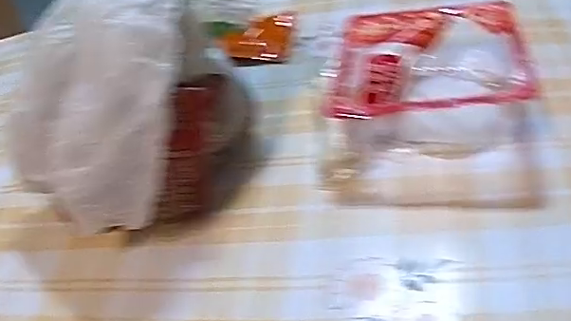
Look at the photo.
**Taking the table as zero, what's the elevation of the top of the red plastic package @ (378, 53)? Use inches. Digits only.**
1.9

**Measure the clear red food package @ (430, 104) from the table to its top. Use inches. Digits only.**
1.9

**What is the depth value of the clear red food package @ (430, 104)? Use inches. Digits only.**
12.7

